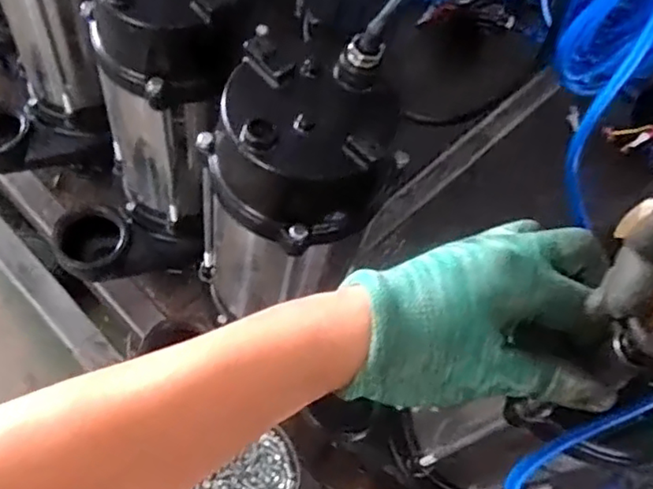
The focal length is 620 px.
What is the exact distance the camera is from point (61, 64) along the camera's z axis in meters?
0.607

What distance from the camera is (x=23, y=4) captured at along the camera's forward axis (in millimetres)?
561

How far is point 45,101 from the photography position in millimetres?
660

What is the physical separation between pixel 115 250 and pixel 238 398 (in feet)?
1.212

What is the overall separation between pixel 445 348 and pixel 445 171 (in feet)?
1.993

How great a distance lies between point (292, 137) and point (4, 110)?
43.0 cm

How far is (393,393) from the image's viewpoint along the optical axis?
0.295 metres

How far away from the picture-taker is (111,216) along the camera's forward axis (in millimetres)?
598

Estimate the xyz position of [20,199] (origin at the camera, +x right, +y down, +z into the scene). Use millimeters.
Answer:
(-375, -55, 715)

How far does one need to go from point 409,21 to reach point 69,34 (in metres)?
0.538

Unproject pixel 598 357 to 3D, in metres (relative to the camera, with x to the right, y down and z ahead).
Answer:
(0.124, 0.054, 0.306)

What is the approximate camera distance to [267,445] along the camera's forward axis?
593mm

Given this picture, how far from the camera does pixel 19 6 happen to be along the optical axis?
22.27 inches

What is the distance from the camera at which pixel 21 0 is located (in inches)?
21.89

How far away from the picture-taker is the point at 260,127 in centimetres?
37.3

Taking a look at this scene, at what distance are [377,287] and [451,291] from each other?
0.033 metres

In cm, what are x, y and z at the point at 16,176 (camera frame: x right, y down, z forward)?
(-37.8, -8.2, 71.2)

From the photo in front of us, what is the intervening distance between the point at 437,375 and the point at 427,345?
0.053 feet
